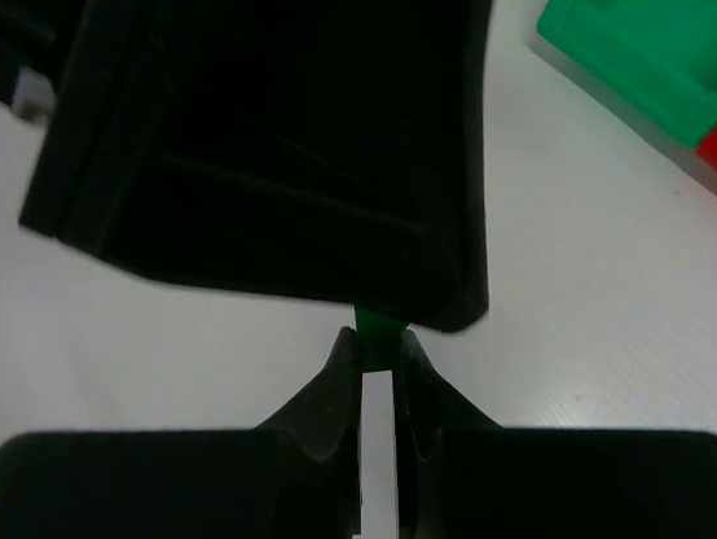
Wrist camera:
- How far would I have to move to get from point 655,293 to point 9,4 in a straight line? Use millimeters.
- 304 millimeters
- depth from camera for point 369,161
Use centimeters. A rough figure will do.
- 8 centimeters
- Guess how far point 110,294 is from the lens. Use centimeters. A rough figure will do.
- 38 centimeters
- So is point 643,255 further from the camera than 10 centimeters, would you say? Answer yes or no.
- Yes
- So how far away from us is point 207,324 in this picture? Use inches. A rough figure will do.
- 14 inches
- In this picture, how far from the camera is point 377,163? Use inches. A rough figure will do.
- 3 inches
